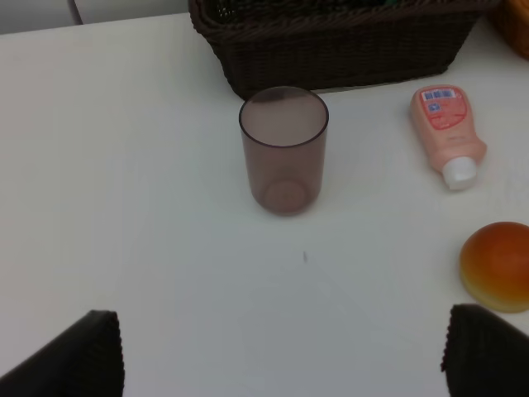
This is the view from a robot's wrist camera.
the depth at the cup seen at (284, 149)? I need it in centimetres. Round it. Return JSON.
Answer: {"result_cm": 36}
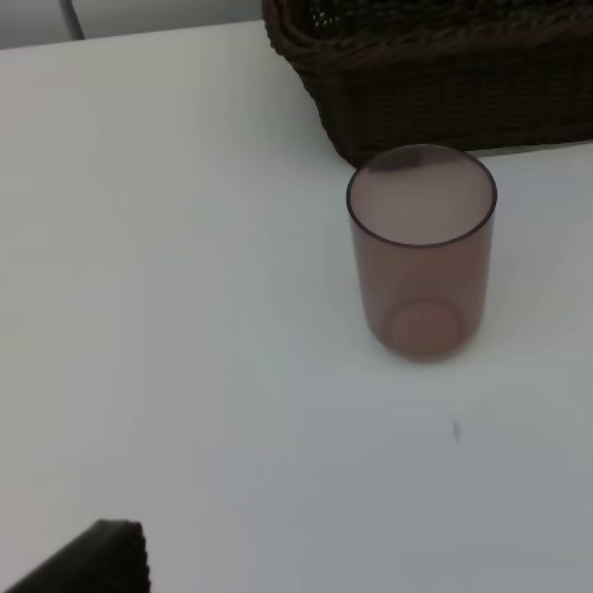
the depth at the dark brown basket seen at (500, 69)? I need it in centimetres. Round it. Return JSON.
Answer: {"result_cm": 47}
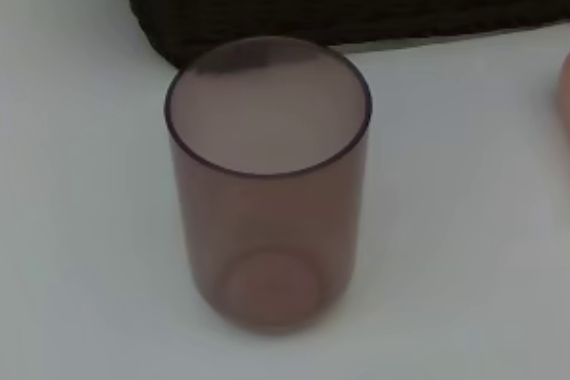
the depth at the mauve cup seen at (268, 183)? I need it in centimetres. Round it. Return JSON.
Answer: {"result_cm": 36}
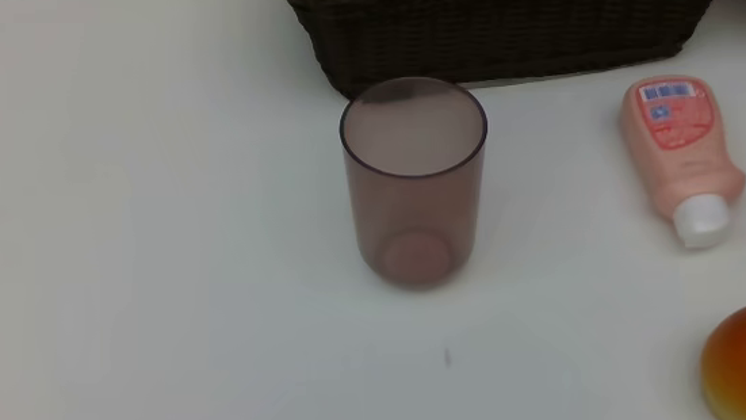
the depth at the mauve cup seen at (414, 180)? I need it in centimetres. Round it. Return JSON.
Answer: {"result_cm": 36}
